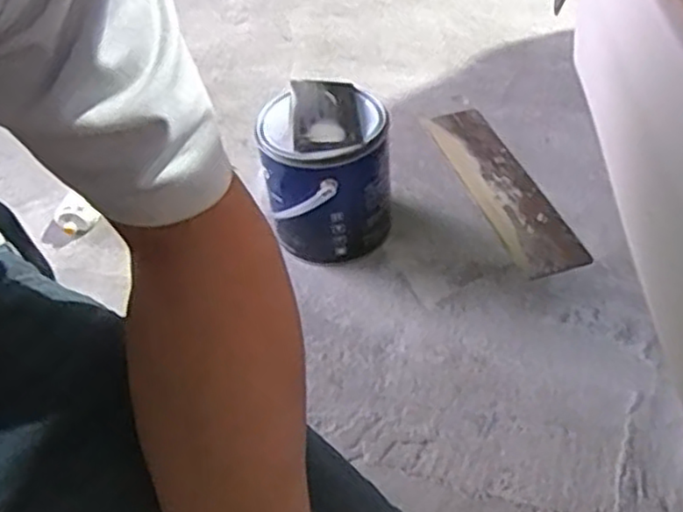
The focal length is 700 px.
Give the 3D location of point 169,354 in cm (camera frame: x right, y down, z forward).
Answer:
(-8.4, 4.8, 34.6)

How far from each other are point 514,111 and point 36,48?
87.1 centimetres

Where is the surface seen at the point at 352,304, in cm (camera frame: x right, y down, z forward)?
(1.3, 5.6, 80.6)

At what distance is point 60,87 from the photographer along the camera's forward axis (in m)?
0.286

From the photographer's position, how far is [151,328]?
356 millimetres

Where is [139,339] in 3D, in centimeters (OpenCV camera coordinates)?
(-10.3, 4.3, 36.1)

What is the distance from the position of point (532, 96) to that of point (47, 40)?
2.973ft

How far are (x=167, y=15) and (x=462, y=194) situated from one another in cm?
64.2

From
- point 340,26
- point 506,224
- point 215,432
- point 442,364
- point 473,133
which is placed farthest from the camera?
point 340,26

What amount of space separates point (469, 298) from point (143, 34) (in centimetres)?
56.1

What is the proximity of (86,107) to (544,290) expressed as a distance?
2.036ft

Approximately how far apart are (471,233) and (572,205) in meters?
0.146

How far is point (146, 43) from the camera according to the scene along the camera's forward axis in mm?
315

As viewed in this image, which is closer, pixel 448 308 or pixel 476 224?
pixel 448 308

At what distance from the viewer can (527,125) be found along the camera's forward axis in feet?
3.339

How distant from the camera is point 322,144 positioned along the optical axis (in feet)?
2.456

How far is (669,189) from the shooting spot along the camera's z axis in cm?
21.5

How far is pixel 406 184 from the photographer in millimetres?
944

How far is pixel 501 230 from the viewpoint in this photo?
876 millimetres

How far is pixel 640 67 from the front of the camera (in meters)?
0.246

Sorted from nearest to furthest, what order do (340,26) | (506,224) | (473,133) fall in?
(506,224)
(473,133)
(340,26)

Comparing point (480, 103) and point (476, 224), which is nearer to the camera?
point (476, 224)

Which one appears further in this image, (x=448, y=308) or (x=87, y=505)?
(x=448, y=308)
